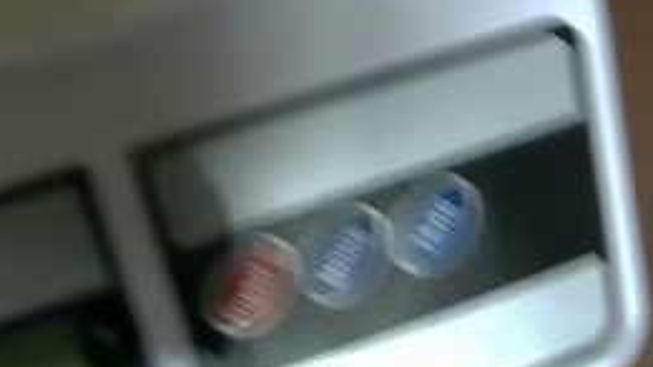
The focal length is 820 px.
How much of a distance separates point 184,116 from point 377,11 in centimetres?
3.0

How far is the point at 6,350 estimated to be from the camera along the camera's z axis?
108mm

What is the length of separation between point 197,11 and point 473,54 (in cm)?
4.0

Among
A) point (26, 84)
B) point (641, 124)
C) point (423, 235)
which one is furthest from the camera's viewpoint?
point (641, 124)

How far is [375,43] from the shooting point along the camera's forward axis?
114 mm

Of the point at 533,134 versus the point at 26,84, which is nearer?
the point at 26,84

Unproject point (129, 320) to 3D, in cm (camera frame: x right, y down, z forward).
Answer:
(-2.7, 1.9, 11.2)

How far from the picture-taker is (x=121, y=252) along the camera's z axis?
109 millimetres

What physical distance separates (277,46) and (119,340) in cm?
4.6

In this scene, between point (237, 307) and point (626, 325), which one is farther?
point (626, 325)

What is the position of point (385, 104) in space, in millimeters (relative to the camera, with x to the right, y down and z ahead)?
(8, -11, 116)

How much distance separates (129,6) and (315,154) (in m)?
0.032

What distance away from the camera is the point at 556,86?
0.405ft

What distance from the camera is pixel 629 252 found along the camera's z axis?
5.27 inches

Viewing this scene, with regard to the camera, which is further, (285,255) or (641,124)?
(641,124)

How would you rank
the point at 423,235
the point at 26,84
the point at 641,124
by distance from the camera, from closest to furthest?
the point at 26,84, the point at 423,235, the point at 641,124

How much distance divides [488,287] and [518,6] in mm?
43

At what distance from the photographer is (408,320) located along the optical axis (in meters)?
0.125

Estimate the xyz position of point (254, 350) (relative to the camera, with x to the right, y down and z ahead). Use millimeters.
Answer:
(-11, 24, 118)

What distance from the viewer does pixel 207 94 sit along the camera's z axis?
0.108 metres

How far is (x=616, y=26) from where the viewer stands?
0.149 m

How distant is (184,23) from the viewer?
106 mm
